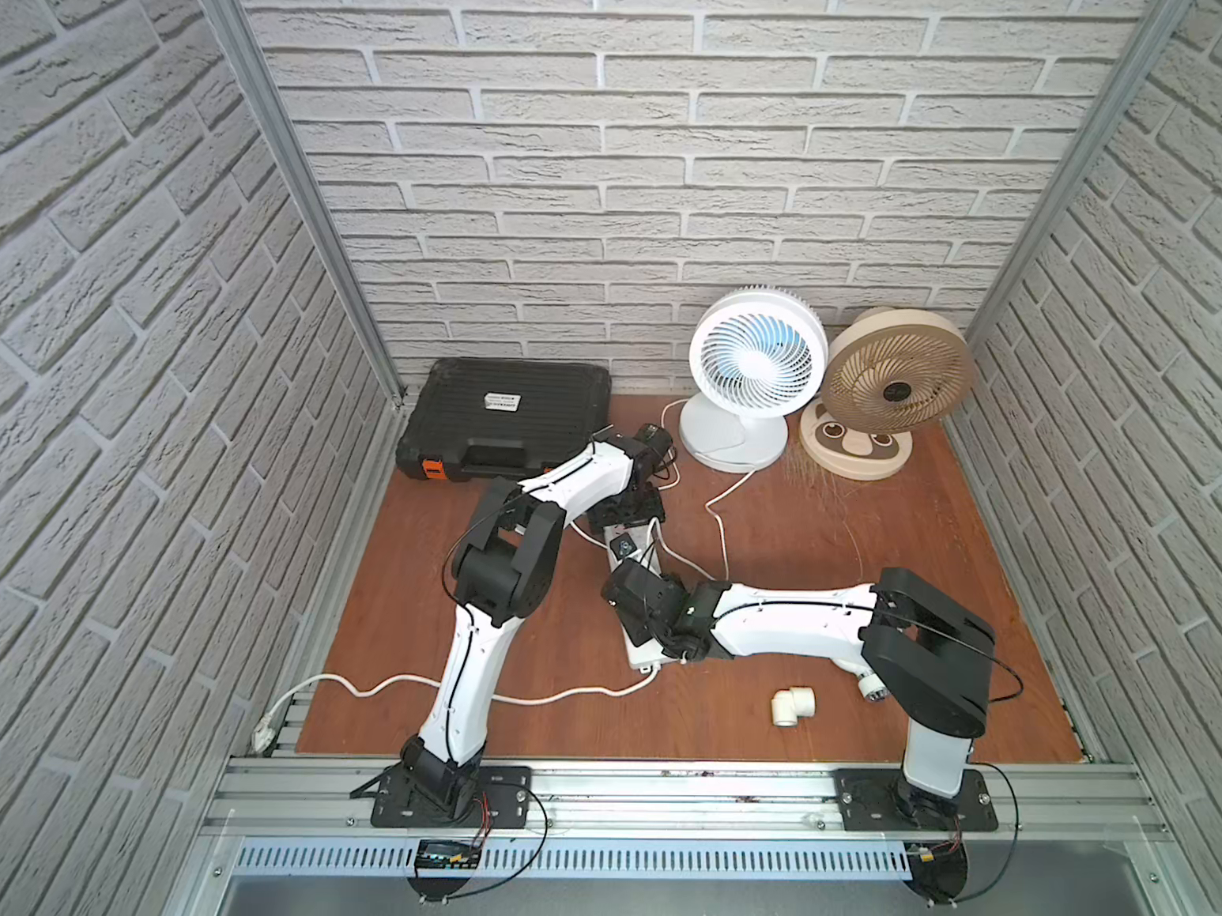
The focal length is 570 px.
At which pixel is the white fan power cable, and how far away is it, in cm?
(718, 495), 105.2 cm
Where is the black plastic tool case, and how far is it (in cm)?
(473, 420), 108.8 cm
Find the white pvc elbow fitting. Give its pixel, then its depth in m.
(787, 705), 0.809 m
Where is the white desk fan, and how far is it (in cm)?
(757, 356), 90.5 cm
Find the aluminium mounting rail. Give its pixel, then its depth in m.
(621, 803), 0.777 m
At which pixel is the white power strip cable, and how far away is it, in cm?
(262, 736), 82.6 cm
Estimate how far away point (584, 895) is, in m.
1.09
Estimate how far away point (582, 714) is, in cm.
82.4
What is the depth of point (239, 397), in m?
0.78
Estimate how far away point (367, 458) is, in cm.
116.4
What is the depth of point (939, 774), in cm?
61.0
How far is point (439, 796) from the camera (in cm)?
64.5
